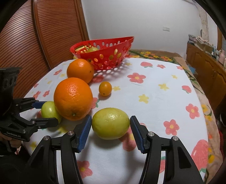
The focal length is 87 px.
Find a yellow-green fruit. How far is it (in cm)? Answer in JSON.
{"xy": [110, 122], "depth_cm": 10.2}
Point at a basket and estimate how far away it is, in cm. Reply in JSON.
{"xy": [110, 56], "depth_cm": 23.2}
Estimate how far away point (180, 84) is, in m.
0.196
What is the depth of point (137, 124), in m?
0.094
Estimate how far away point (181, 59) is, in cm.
88.8
